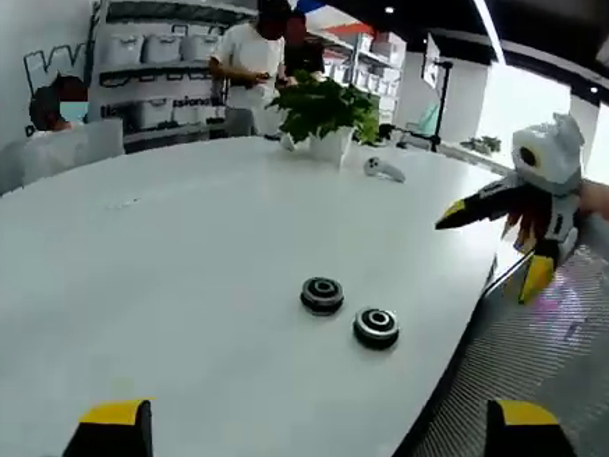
Between the surface at 264,351 and the surface at 351,440, the one that comes first in depth is the surface at 351,440.
The range from the camera to the surface at 227,204 is 50.3 centimetres.
The 3D distance between the surface at 131,429 and the surface at 351,440 comes to 15.1 centimetres.
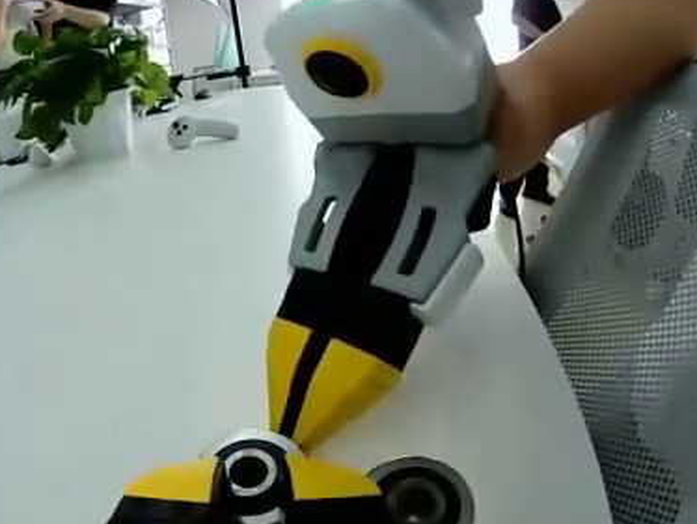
The range from the camera to the surface at 533,219 is 234.0 centimetres.
The 3D distance between the surface at 315,482 and the surface at 2,437 comes to 16.5 centimetres.
